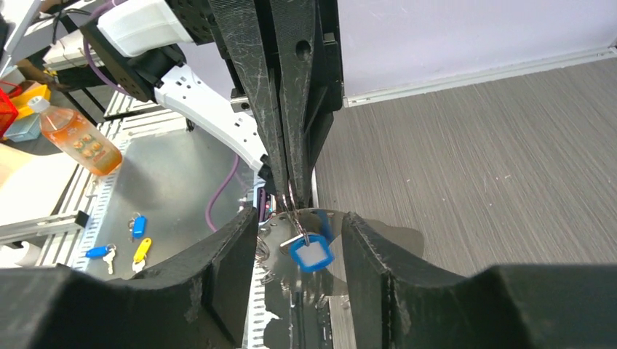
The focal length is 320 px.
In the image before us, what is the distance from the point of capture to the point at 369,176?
0.60 meters

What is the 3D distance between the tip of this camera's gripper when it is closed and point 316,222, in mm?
22

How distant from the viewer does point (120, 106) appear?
88.9cm

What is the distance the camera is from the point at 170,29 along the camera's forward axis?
33.3cm

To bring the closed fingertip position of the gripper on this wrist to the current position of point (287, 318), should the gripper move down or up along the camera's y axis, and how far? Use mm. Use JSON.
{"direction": "down", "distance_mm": 197}

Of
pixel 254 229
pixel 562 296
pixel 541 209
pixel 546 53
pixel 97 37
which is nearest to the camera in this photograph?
pixel 562 296

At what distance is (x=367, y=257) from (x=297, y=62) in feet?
0.35

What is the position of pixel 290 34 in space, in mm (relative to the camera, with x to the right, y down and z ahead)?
(-7, -70, 152)

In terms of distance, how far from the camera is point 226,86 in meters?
0.76

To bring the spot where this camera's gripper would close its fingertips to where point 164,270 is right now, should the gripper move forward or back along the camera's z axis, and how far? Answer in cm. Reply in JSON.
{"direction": "back", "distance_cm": 7.3}

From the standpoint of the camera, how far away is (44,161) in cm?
139.9

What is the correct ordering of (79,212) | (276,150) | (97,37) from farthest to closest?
(79,212)
(97,37)
(276,150)

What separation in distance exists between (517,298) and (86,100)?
187.4cm

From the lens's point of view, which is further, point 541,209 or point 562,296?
point 541,209

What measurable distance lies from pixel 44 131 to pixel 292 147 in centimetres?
69.5

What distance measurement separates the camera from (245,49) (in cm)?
15.6

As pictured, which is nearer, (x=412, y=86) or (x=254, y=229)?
(x=254, y=229)

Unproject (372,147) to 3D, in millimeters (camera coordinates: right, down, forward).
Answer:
(138, -63, 635)

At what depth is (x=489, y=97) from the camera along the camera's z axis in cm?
64.9

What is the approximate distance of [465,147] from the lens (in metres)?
0.59

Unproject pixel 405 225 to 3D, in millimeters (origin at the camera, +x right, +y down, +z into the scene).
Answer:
(170, 80, 528)

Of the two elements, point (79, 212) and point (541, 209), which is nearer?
point (541, 209)

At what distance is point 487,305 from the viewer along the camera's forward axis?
0.124 ft

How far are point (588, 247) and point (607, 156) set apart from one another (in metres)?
0.18

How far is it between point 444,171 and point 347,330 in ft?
1.07

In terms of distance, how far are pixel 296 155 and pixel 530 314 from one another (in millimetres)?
134

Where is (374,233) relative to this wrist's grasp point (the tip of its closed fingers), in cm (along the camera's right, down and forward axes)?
(2.7, 0.1, -4.0)
